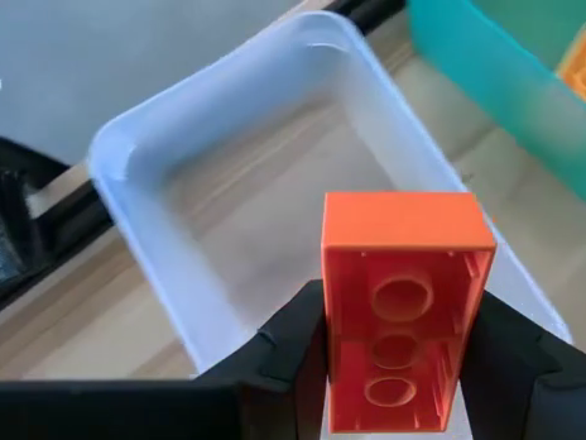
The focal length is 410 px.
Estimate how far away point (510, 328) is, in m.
0.08
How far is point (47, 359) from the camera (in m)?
0.22
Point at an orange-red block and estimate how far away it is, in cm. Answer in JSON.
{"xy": [408, 240], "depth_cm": 7.5}
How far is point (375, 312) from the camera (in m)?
0.08
